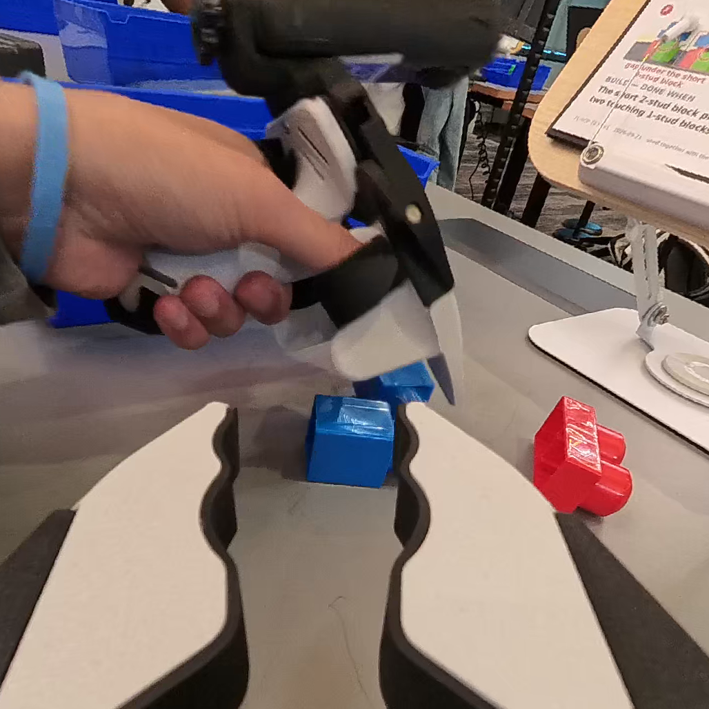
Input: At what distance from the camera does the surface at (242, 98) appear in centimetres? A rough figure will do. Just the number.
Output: 43
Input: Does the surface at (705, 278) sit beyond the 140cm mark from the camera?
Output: yes
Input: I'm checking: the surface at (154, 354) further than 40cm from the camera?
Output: no
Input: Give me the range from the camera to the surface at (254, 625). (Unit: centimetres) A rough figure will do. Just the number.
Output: 19
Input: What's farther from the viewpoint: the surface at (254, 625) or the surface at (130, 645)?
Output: surface at (254, 625)
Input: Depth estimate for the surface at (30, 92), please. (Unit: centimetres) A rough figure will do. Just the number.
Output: 18
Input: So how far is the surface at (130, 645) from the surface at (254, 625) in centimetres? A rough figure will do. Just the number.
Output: 14
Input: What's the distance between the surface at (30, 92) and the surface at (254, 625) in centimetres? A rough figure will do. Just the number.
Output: 19
